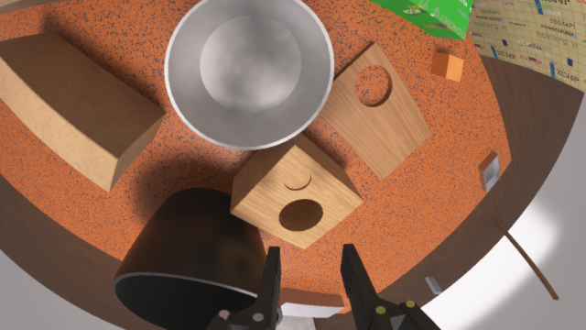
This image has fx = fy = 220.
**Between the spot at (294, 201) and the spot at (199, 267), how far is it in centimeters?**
About 15 centimetres.

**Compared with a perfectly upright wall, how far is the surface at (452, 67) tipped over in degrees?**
About 89 deg.

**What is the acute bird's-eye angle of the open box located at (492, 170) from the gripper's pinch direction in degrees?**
About 46 deg.

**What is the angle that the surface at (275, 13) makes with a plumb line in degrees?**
About 17 deg.

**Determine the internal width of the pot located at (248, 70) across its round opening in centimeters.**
About 12 centimetres.

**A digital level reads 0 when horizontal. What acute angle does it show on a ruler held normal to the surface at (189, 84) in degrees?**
About 15 deg.

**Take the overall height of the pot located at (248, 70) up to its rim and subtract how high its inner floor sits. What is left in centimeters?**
About 5 centimetres.

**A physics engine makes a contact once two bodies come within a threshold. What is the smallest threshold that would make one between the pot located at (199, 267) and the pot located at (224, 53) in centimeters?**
About 8 centimetres.

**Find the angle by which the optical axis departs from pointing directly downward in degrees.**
About 32 deg.

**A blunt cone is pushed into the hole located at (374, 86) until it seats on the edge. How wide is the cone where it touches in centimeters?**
About 5 centimetres.

